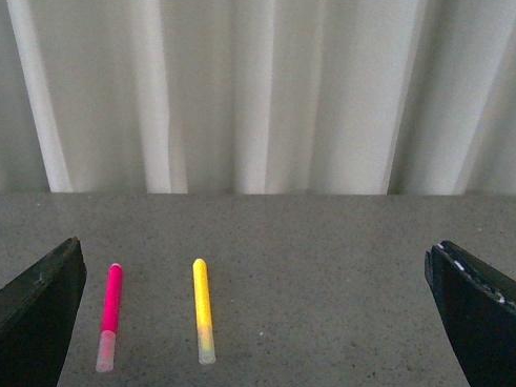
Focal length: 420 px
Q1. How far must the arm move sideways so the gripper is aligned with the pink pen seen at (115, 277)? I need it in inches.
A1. Left 4.8 inches

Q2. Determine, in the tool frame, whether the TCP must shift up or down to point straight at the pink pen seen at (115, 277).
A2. Down

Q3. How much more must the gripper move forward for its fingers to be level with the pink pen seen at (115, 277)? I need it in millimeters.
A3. Approx. 269 millimeters

